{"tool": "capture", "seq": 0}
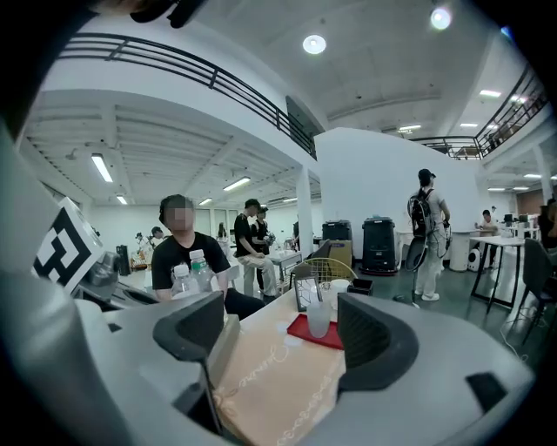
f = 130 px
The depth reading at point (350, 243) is 2.2 m.
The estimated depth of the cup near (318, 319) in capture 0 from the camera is 0.3 m.
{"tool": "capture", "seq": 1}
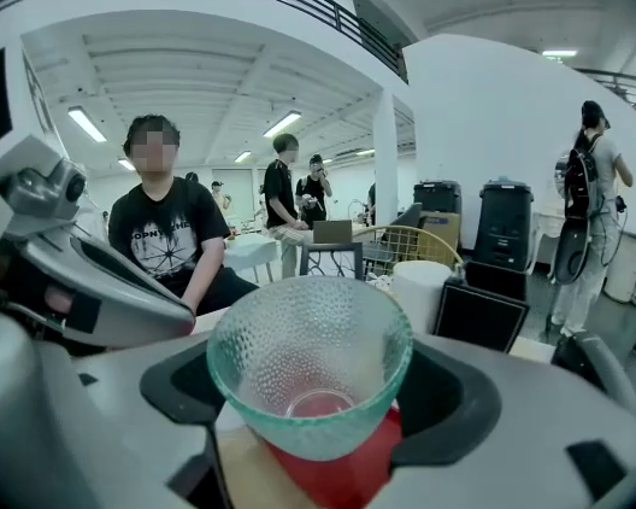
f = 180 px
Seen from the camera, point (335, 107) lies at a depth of 2.5 m.
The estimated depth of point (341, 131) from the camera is 3.6 m.
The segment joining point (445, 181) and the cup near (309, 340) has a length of 2.4 m.
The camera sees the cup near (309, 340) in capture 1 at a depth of 0.1 m.
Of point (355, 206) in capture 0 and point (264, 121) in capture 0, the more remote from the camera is point (355, 206) in capture 0.
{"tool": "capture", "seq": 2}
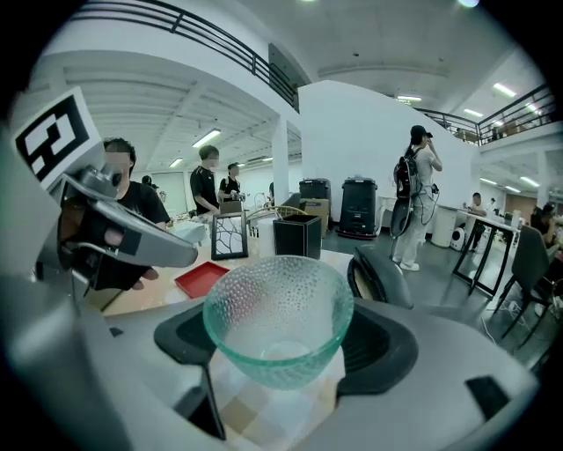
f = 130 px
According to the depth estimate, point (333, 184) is 2.6 m from the camera.
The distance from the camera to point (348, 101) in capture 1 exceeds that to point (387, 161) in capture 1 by 0.3 m.
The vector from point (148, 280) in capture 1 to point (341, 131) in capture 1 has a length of 4.5 m.
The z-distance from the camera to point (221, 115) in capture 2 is 2.0 m.
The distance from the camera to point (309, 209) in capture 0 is 2.7 m.
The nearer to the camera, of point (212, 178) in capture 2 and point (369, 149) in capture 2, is point (212, 178) in capture 2.
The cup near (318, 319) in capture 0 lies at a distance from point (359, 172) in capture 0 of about 3.3 m.
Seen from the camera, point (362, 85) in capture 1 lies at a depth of 1.7 m.
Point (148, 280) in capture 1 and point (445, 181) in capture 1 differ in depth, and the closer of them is point (148, 280) in capture 1.
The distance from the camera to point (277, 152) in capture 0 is 2.2 m.
